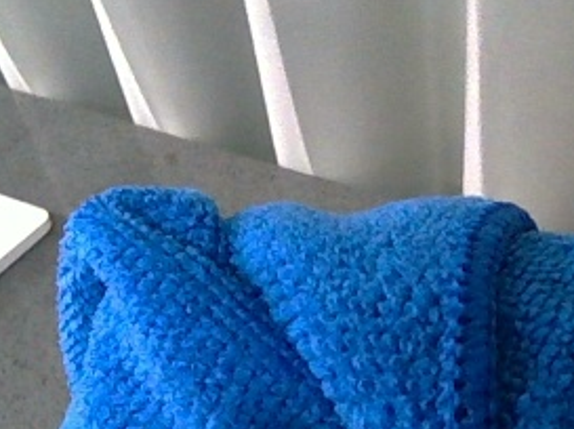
please estimate depth for the point at (566, 337)
Use inches. No need to be exact. Leave out the unit.
=> 3
Please identify which of the towel located at (377, 423) and the point at (30, 188) is nearest the camera.
=> towel located at (377, 423)
In this picture, how far from the camera is the point at (242, 217), in inches? No need to be exact. Leave out the unit.
=> 4
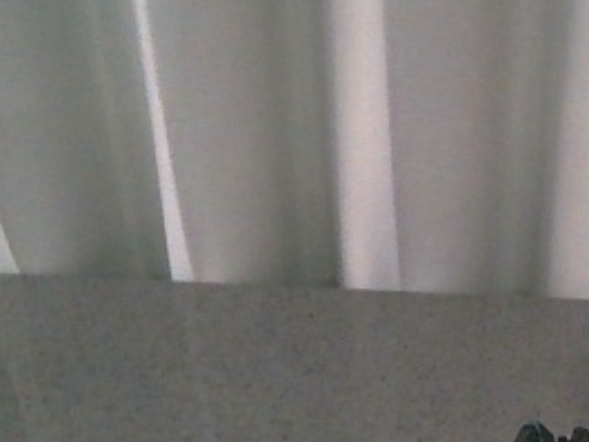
please estimate depth for the point at (223, 232)
Use inches. No need to be exact. Leave out the unit.
=> 28
Please identify which of the point at (301, 38) and the point at (96, 196) is nearest the camera.
=> point at (301, 38)
In this picture, how far from the camera is the point at (267, 41), in inches? No need to be exact. Leave out the unit.
=> 26
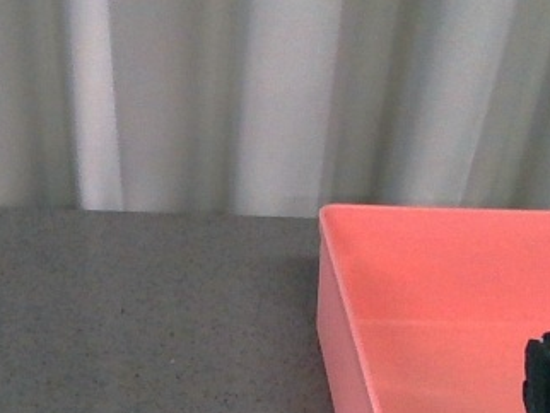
please estimate depth for the pink bin located at (484, 362)
Use inches. No need to be exact. Leave out the unit.
=> 21
Please identify which of the desktop located at (106, 376) and the point at (241, 81) is nearest the camera.
=> desktop located at (106, 376)
In this picture, how far from the camera is the point at (205, 330), in inches? No need to be exact. Leave out the unit.
=> 21
